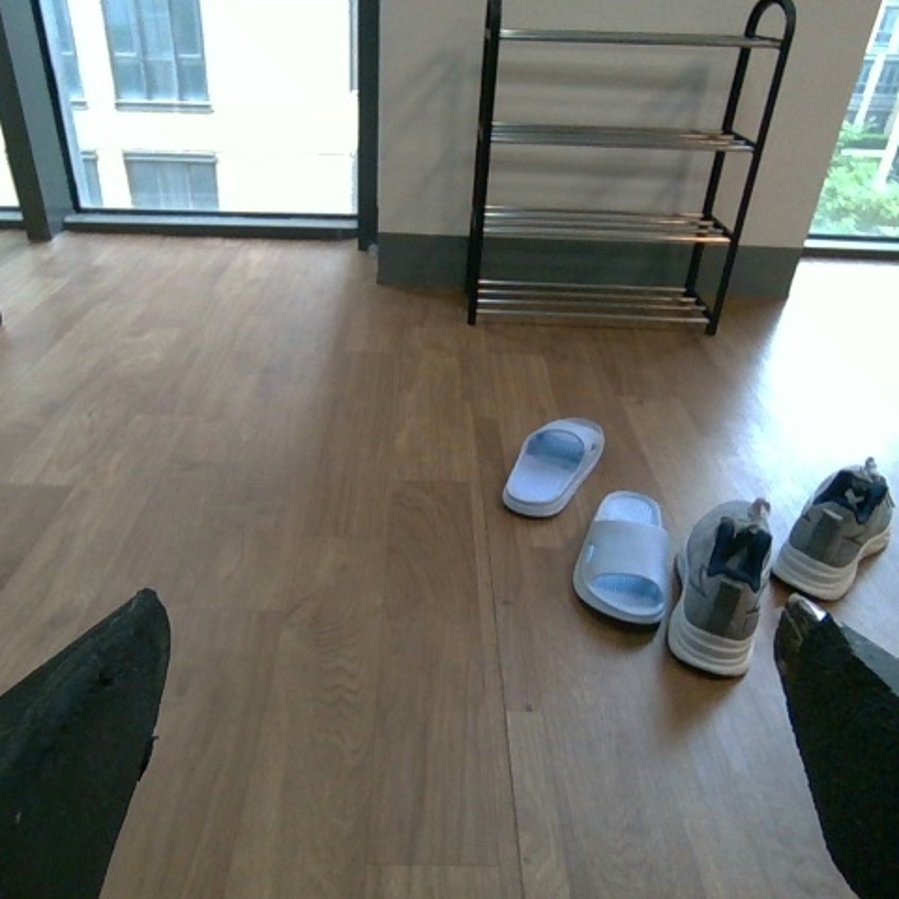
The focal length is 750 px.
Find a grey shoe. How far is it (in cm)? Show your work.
Location: (725, 553)
Edge pixels: (709, 671), (731, 502)
Span in pixels = √((731 - 709)² + (671 - 502)²) = 170 px
Actual span ≈ 16.8 cm
Distance = focal length · actual span / span in pixels = 750 · 16.8 / 170 = 74.1 cm
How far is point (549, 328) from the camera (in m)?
1.505
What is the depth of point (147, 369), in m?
1.321
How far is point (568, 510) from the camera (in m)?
0.981
